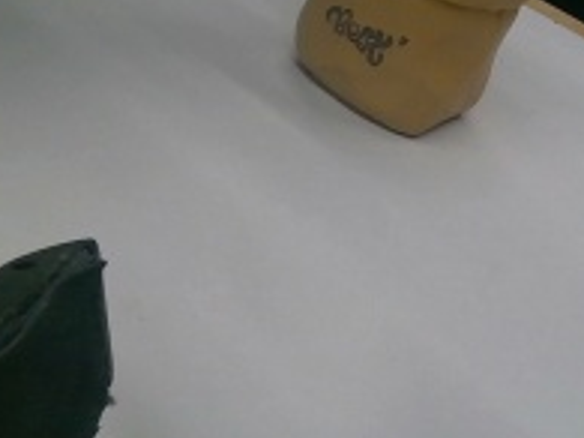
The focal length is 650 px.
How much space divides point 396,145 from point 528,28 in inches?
7.88

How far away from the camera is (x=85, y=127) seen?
0.225m

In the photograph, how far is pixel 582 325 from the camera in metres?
0.203

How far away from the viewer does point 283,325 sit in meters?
0.178

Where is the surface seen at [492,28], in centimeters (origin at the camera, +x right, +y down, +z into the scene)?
(7.7, -7.3, 24.3)

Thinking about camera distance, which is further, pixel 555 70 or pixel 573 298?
pixel 555 70

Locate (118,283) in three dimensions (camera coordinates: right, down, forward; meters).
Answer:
(-0.046, 0.017, 0.177)

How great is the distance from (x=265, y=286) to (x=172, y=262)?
27mm

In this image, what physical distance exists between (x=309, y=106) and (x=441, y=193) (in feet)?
0.217

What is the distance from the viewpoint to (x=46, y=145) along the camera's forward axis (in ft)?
0.701

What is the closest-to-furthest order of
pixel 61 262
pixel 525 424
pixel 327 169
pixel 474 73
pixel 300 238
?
pixel 61 262, pixel 525 424, pixel 300 238, pixel 327 169, pixel 474 73

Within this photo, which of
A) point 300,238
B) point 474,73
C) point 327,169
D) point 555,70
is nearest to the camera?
point 300,238

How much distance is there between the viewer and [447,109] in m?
0.263

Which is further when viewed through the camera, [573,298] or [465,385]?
[573,298]

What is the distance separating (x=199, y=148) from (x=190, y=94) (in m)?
0.035

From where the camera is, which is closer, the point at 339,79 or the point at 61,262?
the point at 61,262

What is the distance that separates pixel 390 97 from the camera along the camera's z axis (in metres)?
0.255

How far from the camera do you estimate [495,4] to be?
232 millimetres

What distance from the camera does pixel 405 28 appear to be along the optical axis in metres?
0.239

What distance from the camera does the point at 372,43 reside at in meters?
0.248

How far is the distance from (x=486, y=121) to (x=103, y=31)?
17.1 cm

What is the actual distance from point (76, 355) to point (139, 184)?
0.134 meters

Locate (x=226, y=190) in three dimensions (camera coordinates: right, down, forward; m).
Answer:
(-0.021, -0.009, 0.216)
